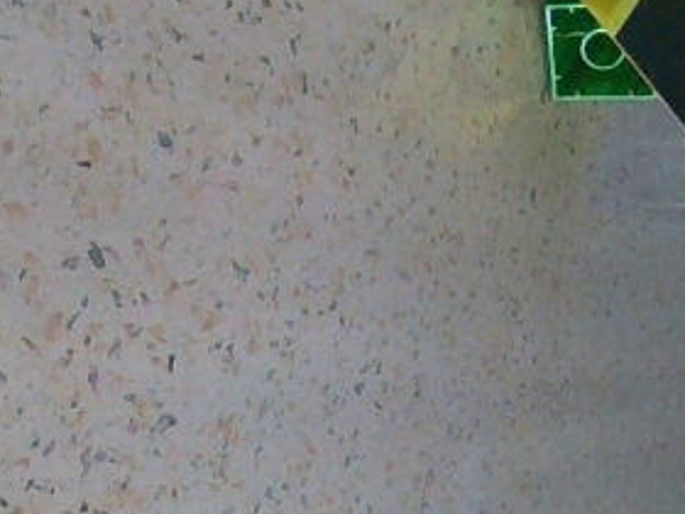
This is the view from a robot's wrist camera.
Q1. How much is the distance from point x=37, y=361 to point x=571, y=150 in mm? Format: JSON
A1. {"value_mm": 236}

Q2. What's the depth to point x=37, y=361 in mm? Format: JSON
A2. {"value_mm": 154}

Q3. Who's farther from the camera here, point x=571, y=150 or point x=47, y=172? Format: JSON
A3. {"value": "point x=571, y=150"}

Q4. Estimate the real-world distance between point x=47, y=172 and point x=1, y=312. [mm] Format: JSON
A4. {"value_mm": 24}

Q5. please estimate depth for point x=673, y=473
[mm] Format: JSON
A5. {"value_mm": 521}

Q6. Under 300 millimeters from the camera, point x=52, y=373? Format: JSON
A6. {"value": true}

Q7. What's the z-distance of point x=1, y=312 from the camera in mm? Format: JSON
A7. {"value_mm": 147}

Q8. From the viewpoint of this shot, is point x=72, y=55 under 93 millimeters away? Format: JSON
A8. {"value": false}

